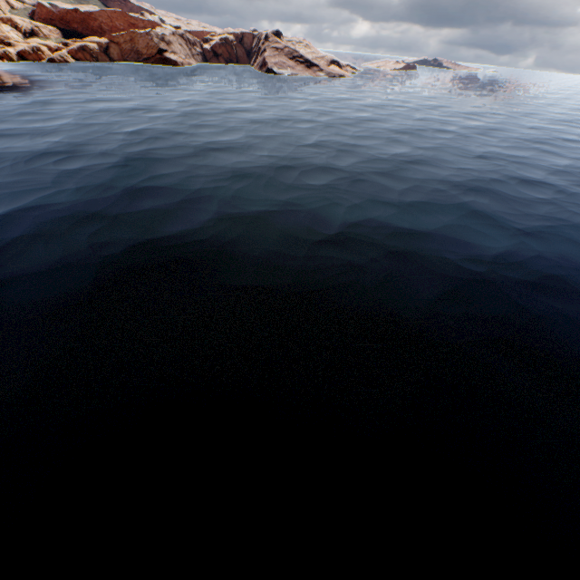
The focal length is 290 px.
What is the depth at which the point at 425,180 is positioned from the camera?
26422 mm

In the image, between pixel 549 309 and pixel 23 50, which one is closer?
pixel 549 309

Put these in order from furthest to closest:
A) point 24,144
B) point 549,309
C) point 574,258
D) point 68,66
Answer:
point 68,66 > point 24,144 > point 574,258 > point 549,309

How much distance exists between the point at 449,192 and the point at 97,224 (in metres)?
26.4

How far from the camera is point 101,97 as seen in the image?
1761 inches

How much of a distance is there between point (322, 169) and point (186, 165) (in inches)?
477

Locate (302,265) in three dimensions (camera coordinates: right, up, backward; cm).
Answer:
(64, 131, -1526)

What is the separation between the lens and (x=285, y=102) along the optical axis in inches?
2064

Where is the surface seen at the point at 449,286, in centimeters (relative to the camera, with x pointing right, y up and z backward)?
(813, 16, -1473)

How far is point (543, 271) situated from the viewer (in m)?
16.4

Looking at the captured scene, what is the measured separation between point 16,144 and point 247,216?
80.6ft

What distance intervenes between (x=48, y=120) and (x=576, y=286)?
163 ft

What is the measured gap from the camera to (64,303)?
476 inches

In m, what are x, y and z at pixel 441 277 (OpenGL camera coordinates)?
(7.99, 0.64, -15.27)

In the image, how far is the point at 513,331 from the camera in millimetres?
12656

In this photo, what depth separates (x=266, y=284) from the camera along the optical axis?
13859 millimetres

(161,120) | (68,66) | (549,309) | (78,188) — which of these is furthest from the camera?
(68,66)

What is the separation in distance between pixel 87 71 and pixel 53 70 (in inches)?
251

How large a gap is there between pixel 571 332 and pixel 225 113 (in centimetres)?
4565

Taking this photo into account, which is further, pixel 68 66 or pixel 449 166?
pixel 68 66

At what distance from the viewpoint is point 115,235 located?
16.2m

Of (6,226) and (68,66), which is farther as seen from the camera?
(68,66)

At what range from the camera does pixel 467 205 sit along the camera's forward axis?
74.8 ft
